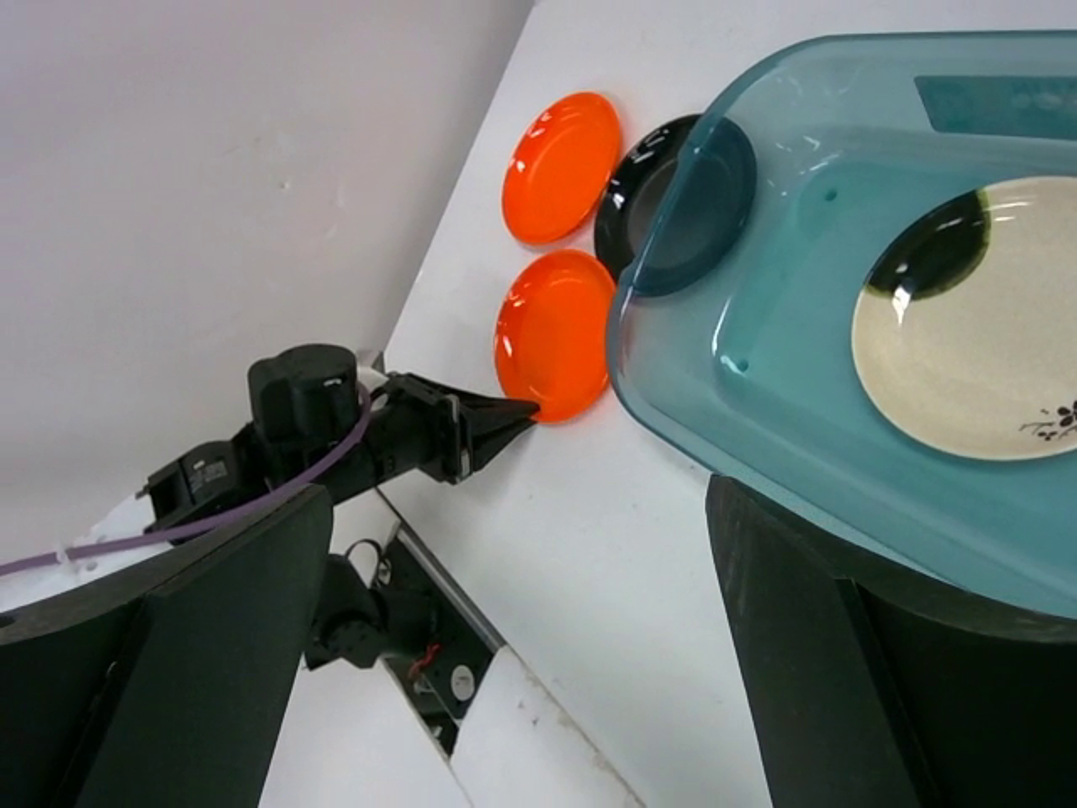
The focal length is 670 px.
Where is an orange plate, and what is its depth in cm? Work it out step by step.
Location: (562, 164)
Edges: (522, 239), (599, 95)
Apparent span = √((599 − 522)² + (239 − 95)²) = 163 px
Physical span ≈ 14.9 cm
Depth = focal length × physical span ÷ apparent span = 670 × 14.9 ÷ 163 = 61.2 cm
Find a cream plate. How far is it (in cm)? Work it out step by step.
Location: (966, 303)
Edges: (964, 196), (964, 455)
Apparent span = 455 − 196 = 259 px
Physical span ≈ 14.6 cm
Depth = focal length × physical span ÷ apparent span = 670 × 14.6 ÷ 259 = 37.8 cm
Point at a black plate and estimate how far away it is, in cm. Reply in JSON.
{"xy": [712, 211], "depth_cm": 45.8}
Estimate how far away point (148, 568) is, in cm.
9.5
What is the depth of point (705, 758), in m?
0.424
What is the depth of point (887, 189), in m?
0.415
